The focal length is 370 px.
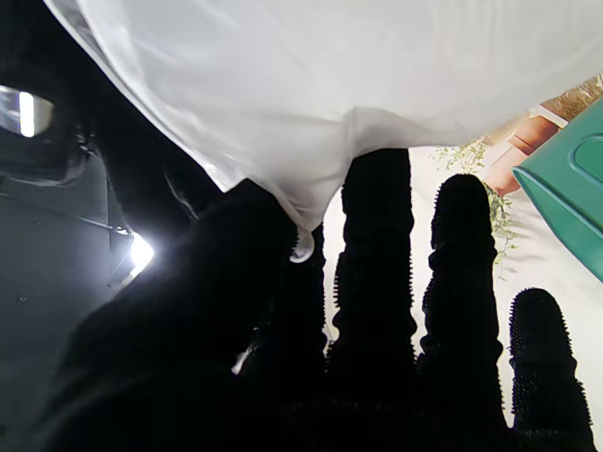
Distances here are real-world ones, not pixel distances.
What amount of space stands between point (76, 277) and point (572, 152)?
11.072 ft

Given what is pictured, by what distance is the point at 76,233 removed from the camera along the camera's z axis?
3.25 m

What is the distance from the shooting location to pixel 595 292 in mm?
484

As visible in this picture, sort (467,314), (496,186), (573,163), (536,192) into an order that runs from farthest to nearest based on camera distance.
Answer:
(496,186), (536,192), (573,163), (467,314)

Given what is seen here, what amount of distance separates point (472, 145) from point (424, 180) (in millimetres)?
124

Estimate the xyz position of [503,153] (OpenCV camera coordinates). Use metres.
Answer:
(0.391, -0.142, 0.666)

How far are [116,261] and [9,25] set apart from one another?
10.935 ft

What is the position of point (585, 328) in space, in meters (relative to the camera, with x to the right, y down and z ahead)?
(0.416, 0.150, 0.481)

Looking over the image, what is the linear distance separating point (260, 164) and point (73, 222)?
370.3cm

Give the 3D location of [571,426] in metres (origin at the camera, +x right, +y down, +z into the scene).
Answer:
(0.079, 0.059, 0.096)

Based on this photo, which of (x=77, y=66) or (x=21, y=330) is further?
(x=21, y=330)

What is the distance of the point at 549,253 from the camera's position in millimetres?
549

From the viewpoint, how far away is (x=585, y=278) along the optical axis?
500 millimetres

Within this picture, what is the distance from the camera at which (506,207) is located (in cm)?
62.6

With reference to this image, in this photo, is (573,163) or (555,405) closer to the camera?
(555,405)

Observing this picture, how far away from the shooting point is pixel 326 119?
9.1 centimetres

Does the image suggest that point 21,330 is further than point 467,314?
Yes

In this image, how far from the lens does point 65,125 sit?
0.16 meters

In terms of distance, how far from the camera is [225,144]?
3.70 inches

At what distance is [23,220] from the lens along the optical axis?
3.20 m

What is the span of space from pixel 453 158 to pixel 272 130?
765mm

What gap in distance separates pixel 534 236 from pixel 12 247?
3.53m

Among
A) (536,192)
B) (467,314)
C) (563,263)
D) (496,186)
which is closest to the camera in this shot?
(467,314)
